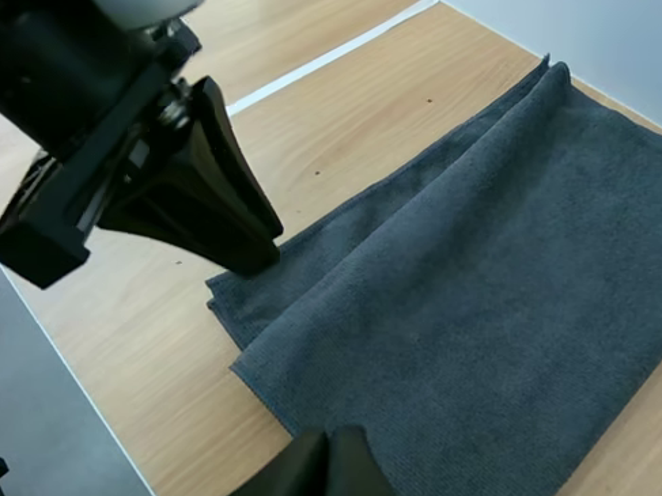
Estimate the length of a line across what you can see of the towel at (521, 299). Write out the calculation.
Actual size ~ 21.7 cm
Edge pixels: (375, 185), (636, 389)
Apparent size = sqrt((636 - 375)**2 + (389 - 185)**2) = 331 px
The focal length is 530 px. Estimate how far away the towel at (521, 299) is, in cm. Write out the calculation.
Depth = focal length * actual size / apparent size = 530 * 21.7 / 331 = 34.7 cm
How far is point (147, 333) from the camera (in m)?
0.324
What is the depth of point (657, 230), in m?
0.354
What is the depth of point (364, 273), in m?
0.325
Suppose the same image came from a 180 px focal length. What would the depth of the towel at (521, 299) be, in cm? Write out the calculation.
Depth = focal length * actual size / apparent size = 180 * 21.7 / 331 = 11.8 cm
